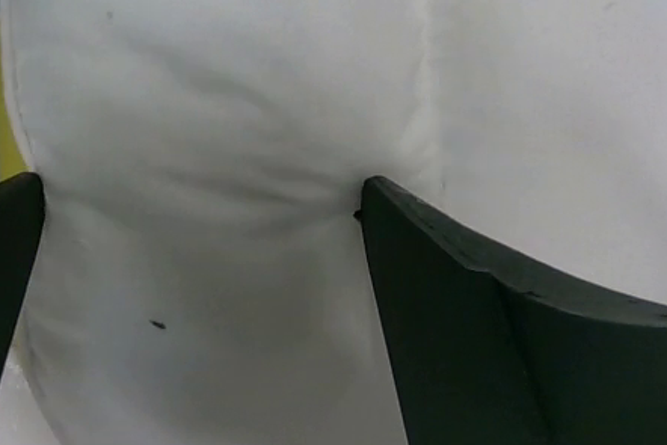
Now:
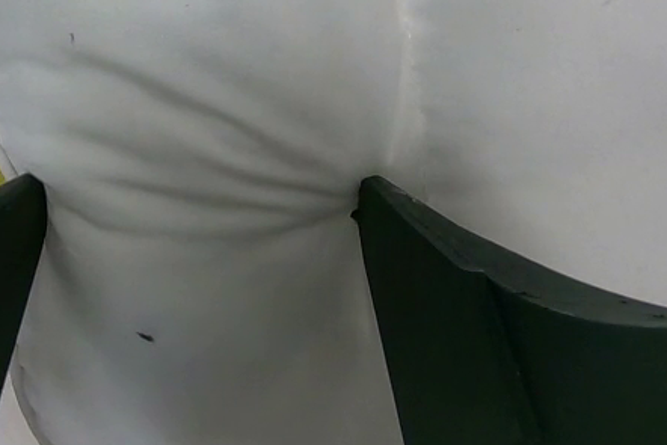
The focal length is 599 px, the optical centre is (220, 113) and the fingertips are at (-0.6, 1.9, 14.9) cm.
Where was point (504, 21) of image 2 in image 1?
[512, 24]
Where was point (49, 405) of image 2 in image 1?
[58, 388]
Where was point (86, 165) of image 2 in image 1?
[109, 150]
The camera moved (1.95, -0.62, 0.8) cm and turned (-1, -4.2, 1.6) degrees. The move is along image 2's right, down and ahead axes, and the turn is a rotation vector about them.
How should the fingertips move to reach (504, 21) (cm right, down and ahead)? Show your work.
In image 1: (512, 24)
Lens distortion: small
Corrected for the turn = (512, 24) rotated by (1, 4.2, -1.6) degrees = (567, 0)
Disparity in x = 567 − 504 = 63 px
Pixels from centre = 567 − 220 = 347 px
Depth = (focal length × move right − pixels from centre × move ahead) / disparity = (599 × 1.95 − 347 × 0.8) / 63 = (1168.05 − 277.6) / 63 = 890.45 / 63 = 14.1 cm
Right of the camera = (x − centre x) × depth / focal length = (504 − 220) × 14.1 / 599 = 6.7 cm
Down from the camera = (y − centre y) × depth / focal length = (21 − 113) × 14.1 / 599 = -2.2 cm
Offset = (right, down, depth) − fingertips = (6.7, -2.2, 14.1) − (-0.6, 1.9, 14.9) = (7.3, -4.1, -0.8) cm
Between the fingers? no
